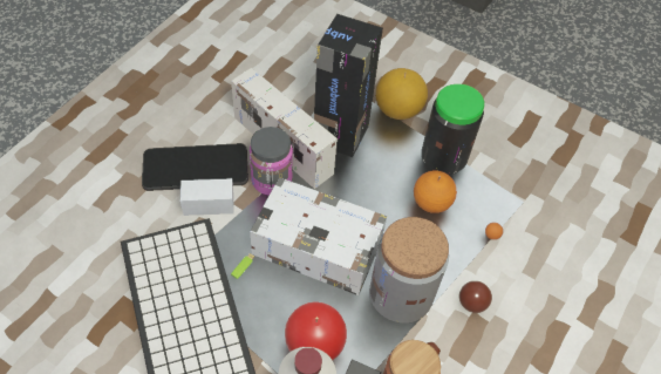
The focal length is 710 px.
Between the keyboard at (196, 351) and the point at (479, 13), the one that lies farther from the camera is the point at (479, 13).
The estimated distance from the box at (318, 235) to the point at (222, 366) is 8.2 inches.
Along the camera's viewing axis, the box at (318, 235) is 37.2 inches out.
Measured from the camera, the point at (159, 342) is 35.4 inches away.
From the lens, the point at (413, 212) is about 41.4 inches away.
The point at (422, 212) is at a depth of 41.4 inches.
